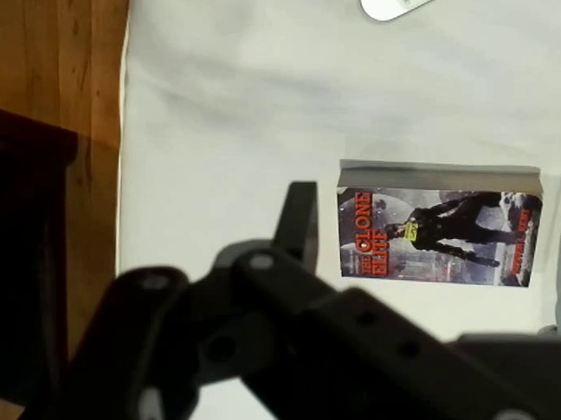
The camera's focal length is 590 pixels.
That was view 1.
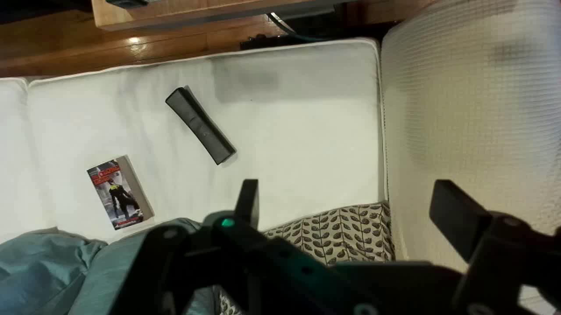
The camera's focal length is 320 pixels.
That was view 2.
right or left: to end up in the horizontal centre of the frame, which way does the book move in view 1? left
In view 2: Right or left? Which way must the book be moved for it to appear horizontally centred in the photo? right
